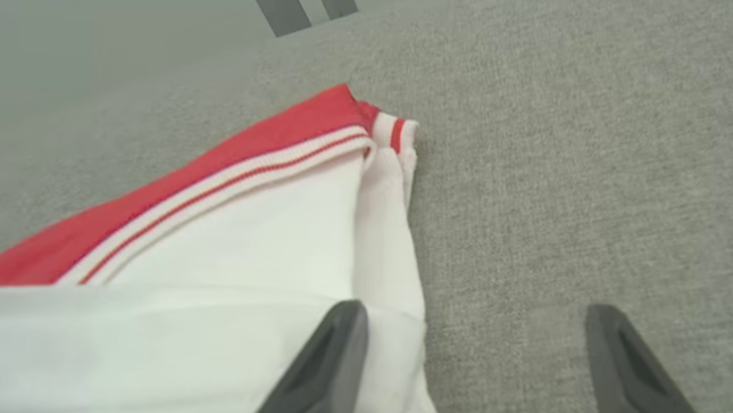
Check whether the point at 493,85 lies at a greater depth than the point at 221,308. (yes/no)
yes

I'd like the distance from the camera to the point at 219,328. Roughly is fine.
0.13 m

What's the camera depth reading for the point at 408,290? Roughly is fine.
0.14 m

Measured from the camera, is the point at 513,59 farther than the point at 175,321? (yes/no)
yes

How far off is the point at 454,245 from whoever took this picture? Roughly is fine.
0.14 m

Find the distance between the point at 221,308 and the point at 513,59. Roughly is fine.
0.13 m

